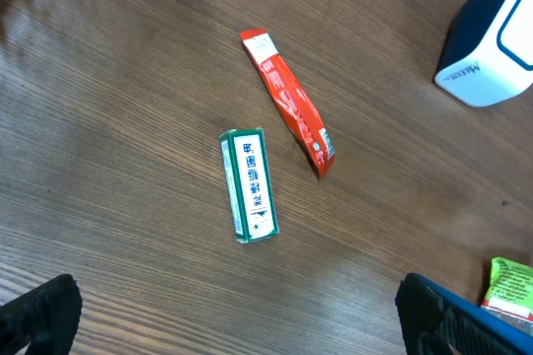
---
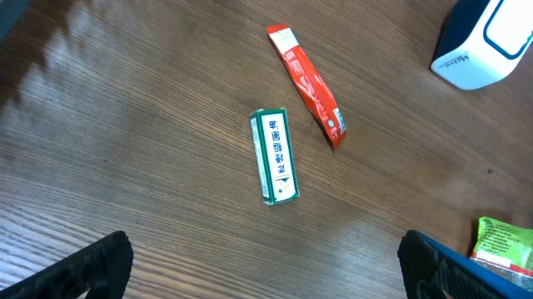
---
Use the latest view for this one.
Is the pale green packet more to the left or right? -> right
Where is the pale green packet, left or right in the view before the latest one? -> right
